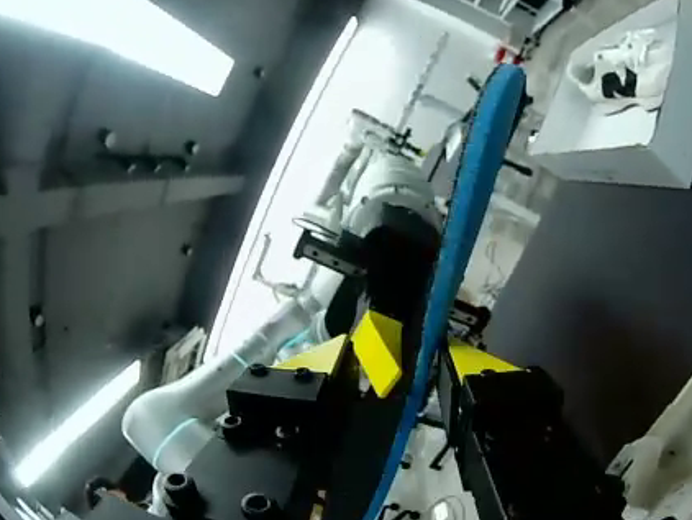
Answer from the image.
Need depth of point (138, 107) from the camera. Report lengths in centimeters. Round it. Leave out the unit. 247
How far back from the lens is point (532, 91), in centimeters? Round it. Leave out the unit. 318
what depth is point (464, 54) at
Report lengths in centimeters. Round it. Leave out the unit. 401
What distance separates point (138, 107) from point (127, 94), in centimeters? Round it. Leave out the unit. 23
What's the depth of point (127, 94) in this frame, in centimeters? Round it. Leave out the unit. 224
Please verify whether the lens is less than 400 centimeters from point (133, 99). yes
